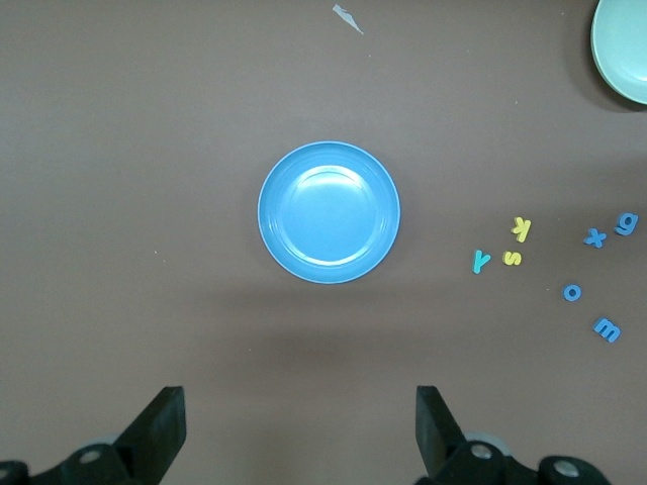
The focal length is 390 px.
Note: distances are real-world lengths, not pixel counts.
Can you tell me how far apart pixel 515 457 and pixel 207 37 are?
0.781 meters

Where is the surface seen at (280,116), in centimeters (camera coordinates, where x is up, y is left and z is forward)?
(18.4, 6.5, 55.1)

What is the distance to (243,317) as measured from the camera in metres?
0.588

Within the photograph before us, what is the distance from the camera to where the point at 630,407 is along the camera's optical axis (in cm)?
60.7

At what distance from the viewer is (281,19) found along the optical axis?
1.755 ft

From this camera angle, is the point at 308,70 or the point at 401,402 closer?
the point at 308,70

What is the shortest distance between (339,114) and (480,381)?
17.87 inches

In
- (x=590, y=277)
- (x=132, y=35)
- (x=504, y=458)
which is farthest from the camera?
(x=590, y=277)

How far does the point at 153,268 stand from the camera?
578 millimetres

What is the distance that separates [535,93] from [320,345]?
1.563 ft

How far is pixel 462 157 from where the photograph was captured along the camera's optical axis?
559mm

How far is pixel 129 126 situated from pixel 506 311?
0.614 m

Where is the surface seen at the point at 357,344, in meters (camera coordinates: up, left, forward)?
(-0.147, -0.046, 0.593)

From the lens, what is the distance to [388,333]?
1.939 ft

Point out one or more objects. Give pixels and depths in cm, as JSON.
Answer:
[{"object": "blue plate", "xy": [329, 212], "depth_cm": 56.0}]

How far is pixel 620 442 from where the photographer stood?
614 mm

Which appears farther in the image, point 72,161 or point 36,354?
point 36,354

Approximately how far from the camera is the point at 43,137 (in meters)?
0.554
